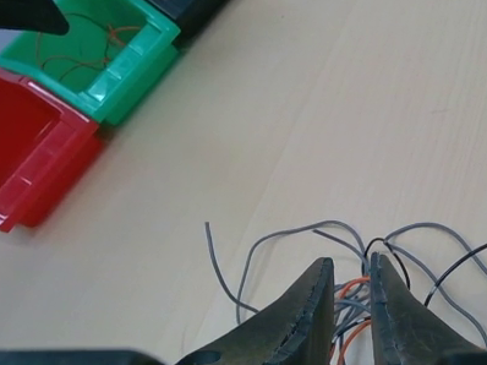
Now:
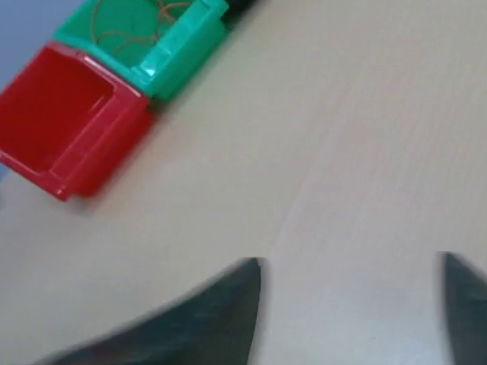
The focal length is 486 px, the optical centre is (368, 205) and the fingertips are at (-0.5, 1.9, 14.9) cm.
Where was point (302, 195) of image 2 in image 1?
[258, 214]
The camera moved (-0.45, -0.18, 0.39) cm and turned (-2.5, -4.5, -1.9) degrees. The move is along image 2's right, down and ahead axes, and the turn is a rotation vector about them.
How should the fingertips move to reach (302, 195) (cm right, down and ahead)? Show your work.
In image 1: (258, 214)
Lens distortion: small
With the camera's turn undone = (258, 214) rotated by (2.5, 4.5, 1.9) degrees = (298, 190)
Disparity in y = 190 − 195 = -5 px, too small to triangulate
Depth by eye ≈ 31.4 cm
Right of the camera = (x − centre x) × depth / focal length = (302 − 368) × 31.4 / 486 = -4.3 cm
Down from the camera = (y − centre y) × depth / focal length = (195 − 205) × 31.4 / 486 = -0.6 cm
From the fingertips = (right, down, depth) − fingertips = (-4.3, -0.6, 31.4) − (-0.5, 1.9, 14.9) = (-3.8, -2.5, 16.5) cm
Between the fingers? no
